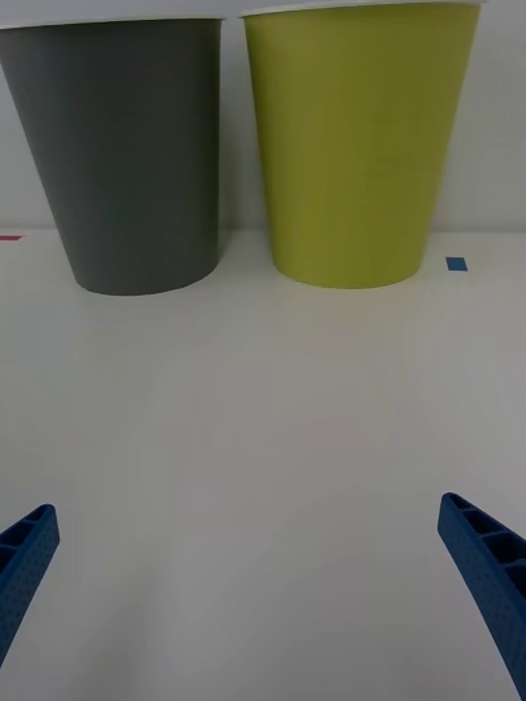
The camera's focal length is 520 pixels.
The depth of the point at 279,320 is 0.454 meters.
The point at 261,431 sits 0.328 meters from the camera.
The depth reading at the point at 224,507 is 0.275 meters.
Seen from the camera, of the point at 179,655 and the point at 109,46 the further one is the point at 109,46.
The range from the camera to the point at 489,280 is 0.512 meters.
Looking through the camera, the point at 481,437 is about 0.316 meters away.
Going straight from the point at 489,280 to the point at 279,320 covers 0.219 meters.
